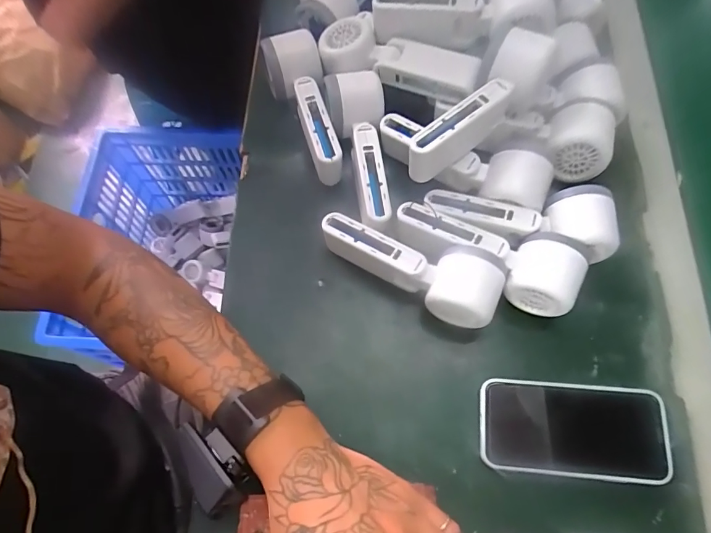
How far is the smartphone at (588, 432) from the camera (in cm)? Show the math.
Edge pixels: (479, 425), (669, 438)
Physical size parallel to the image plane ≈ 15.7 cm
Size in the image = √((669 - 479)² + (438 - 425)²) = 190 px
Focal length ≈ 430 px
Depth = focal length × physical size / size in the image = 430 × 15.7 / 190 = 35.5 cm
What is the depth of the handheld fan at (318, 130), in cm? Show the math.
Edge pixels: (288, 31), (326, 185)
Physical size parallel to the image plane ≈ 16.1 cm
Size in the image = √((326 - 288)² + (185 - 31)²) = 159 px
Depth = focal length × physical size / size in the image = 430 × 16.1 / 159 = 43.5 cm
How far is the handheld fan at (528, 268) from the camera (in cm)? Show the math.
Edge pixels: (398, 234), (584, 279)
Physical size parallel to the image plane ≈ 16.9 cm
Size in the image = √((584 - 398)² + (279 - 234)²) = 191 px
Depth = focal length × physical size / size in the image = 430 × 16.9 / 191 = 38.0 cm
